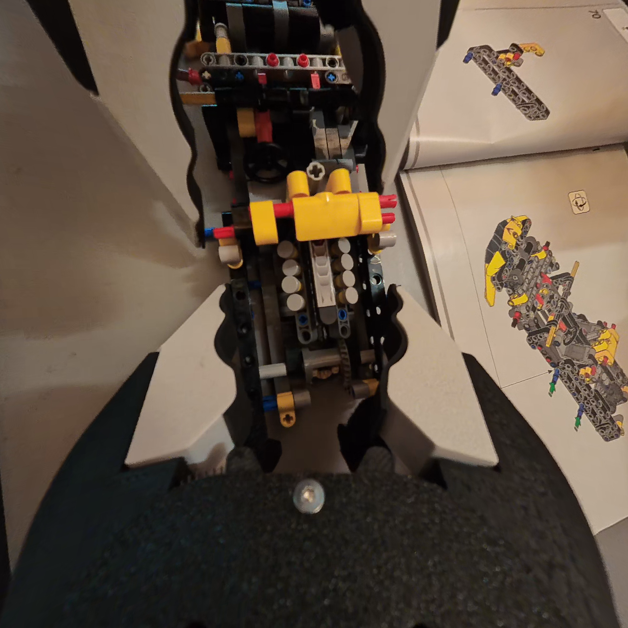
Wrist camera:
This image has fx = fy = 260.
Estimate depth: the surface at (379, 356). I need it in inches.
around 5.5 in
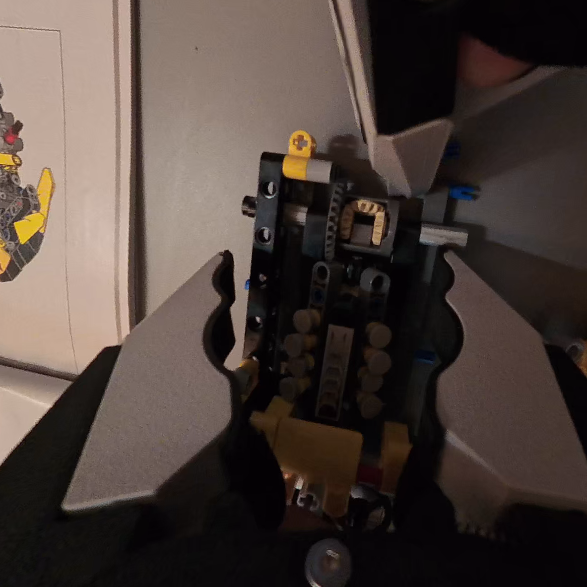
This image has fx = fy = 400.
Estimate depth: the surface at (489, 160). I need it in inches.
around 5.3 in
